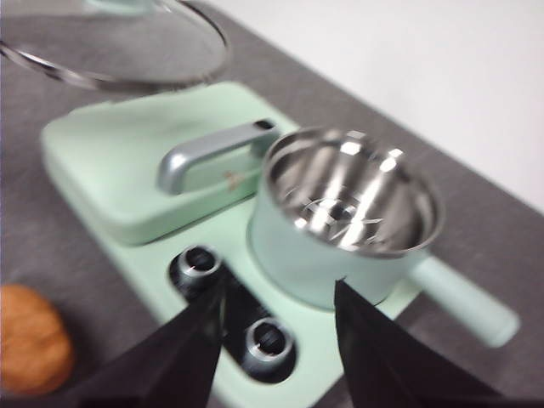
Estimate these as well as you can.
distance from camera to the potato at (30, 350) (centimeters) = 27.0
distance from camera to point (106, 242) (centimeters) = 34.0
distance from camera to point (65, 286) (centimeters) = 35.5
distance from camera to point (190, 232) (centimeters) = 35.8
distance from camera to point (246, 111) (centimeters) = 47.2
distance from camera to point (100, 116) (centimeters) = 40.8
